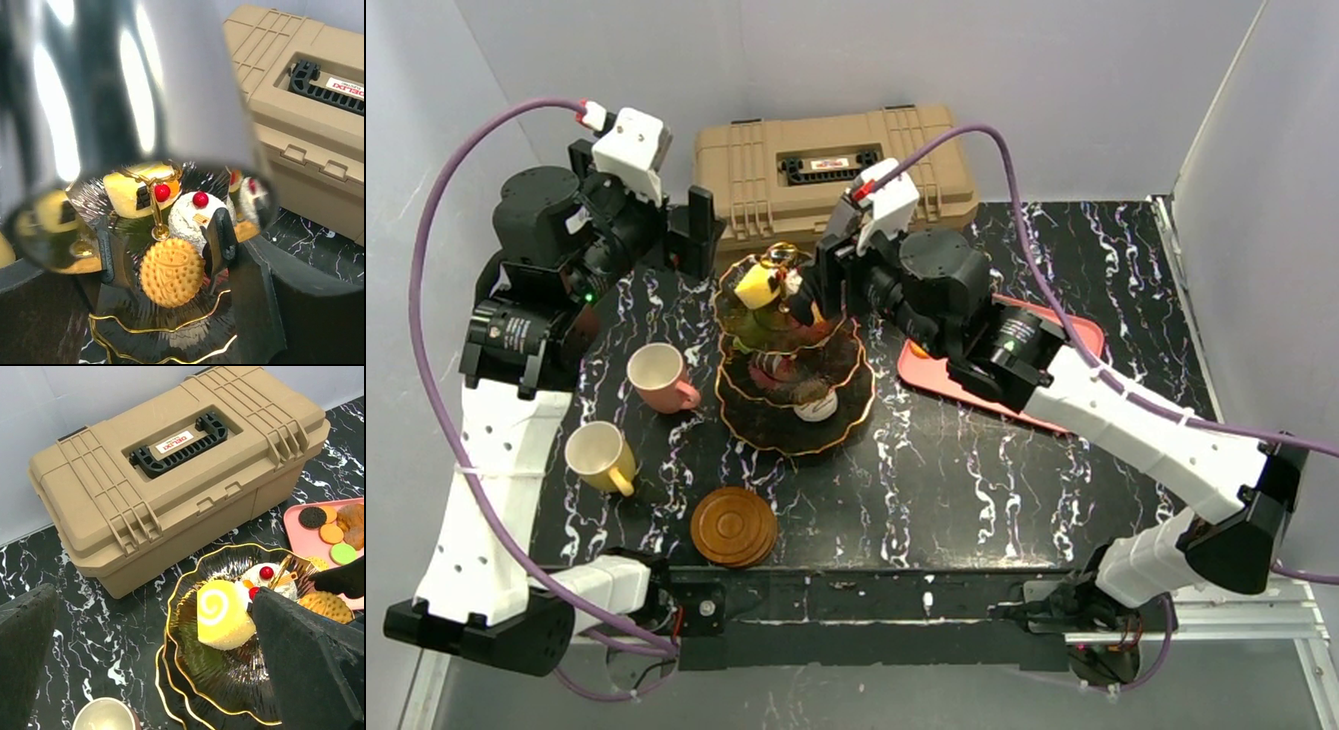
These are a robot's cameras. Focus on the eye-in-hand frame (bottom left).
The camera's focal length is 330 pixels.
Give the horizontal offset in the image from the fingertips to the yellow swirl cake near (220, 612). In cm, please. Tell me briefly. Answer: Approximately 5.6cm right.
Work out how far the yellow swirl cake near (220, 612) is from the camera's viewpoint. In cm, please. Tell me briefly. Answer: Roughly 28.7cm from the viewpoint.
